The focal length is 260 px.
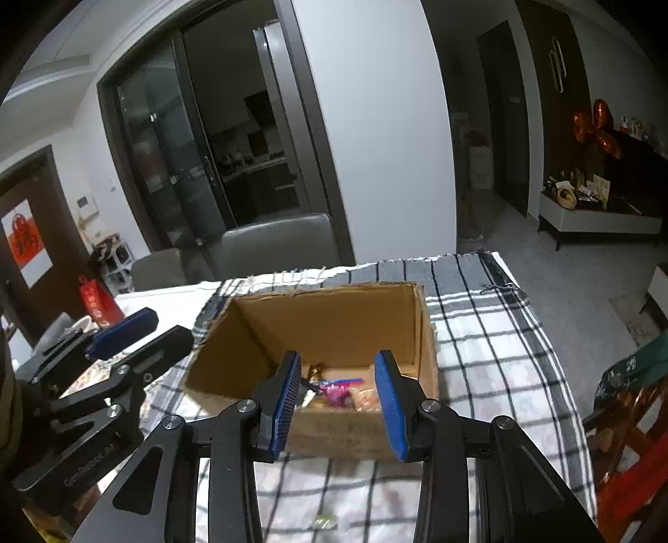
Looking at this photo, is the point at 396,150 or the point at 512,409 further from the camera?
the point at 396,150

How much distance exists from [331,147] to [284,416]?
4.168 feet

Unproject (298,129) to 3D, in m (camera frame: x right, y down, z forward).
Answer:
(-0.218, -0.869, 1.213)

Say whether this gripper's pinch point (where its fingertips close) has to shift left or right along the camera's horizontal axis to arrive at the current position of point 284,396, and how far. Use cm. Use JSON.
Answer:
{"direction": "left", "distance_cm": 2.0}

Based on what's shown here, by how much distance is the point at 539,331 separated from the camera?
32.2 cm

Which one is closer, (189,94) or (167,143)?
(189,94)

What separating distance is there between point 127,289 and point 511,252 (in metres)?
3.157

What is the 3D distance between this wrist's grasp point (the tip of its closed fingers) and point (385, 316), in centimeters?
17.7

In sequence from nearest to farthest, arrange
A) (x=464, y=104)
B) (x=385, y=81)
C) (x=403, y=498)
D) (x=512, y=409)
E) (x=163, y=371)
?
1. (x=163, y=371)
2. (x=403, y=498)
3. (x=512, y=409)
4. (x=385, y=81)
5. (x=464, y=104)

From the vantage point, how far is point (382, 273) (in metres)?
0.557

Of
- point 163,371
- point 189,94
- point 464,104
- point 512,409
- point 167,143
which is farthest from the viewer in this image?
point 464,104

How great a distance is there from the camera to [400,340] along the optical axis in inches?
12.57

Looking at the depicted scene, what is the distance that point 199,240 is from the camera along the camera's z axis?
1.698m

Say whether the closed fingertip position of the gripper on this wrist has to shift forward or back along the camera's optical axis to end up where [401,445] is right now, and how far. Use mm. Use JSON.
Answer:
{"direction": "back", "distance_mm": 61}

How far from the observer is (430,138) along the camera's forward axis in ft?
3.332

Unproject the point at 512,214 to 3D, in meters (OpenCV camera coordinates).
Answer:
(1.824, -0.763, 2.166)

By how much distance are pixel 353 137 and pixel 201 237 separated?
4.195ft

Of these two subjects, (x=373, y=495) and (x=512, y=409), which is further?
(x=512, y=409)

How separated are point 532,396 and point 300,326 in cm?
33.5

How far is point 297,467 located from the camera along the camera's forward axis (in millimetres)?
261

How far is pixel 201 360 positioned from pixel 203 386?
2.9 centimetres

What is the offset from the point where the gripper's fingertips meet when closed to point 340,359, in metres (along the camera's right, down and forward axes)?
(0.003, 0.065, 0.229)

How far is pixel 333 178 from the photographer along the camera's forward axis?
4.013 ft

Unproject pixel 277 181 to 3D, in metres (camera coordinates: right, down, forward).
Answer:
(-0.798, -1.402, 3.130)

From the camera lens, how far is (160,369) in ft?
0.338

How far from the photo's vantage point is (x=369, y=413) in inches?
6.33

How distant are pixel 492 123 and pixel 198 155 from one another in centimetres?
313.4
